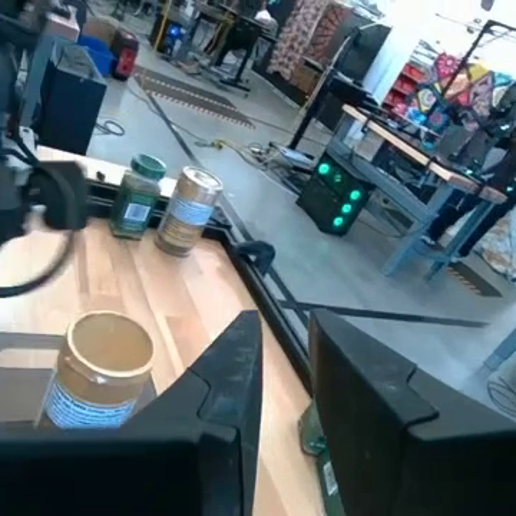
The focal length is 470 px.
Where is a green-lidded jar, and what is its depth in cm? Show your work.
Location: (141, 191)
Edge pixels: (123, 237), (152, 156)
Size in the image = √((152 - 123)² + (237 - 156)²) = 86 px
True size ≈ 11.4 cm
Distance = focal length · true size / size in the image = 470 · 11.4 / 86 = 62.3 cm
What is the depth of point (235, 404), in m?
0.07
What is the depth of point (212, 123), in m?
4.61
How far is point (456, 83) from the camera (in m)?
4.03
